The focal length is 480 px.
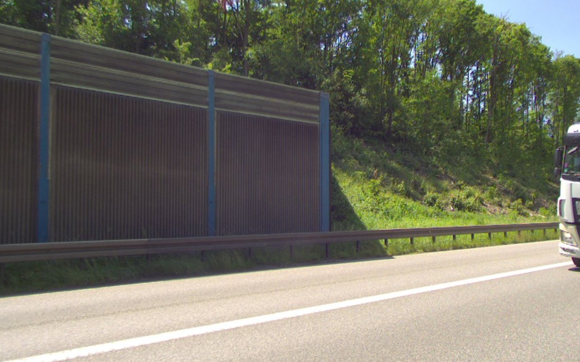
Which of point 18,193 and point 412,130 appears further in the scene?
point 412,130

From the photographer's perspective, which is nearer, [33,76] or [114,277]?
[114,277]

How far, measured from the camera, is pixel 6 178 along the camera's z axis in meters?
9.59

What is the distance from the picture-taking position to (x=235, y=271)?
1029cm

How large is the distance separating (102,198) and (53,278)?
2.49 metres

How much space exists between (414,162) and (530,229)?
23611 millimetres

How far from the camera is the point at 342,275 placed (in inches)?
388

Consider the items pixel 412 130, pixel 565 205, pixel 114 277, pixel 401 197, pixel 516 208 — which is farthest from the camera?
pixel 412 130

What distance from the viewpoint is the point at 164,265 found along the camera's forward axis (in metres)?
10.0

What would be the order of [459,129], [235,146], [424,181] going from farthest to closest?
[459,129], [424,181], [235,146]

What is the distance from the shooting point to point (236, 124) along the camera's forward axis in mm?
13074

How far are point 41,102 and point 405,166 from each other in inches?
1449

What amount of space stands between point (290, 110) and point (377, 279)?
6510mm

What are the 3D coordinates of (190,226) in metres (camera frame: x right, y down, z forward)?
(-2.51, 1.12, 12.05)

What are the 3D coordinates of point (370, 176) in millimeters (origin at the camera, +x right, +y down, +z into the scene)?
(6282, -303, 36969)

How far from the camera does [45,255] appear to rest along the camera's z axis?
8.69m

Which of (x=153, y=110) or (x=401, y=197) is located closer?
(x=153, y=110)

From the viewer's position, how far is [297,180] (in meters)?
14.2

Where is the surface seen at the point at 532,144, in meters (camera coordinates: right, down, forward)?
(38.34, -5.44, 75.15)

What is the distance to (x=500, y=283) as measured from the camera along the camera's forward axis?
8.92 meters

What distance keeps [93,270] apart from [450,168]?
150 feet

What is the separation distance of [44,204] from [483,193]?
40.1m

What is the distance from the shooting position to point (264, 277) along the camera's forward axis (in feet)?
31.4
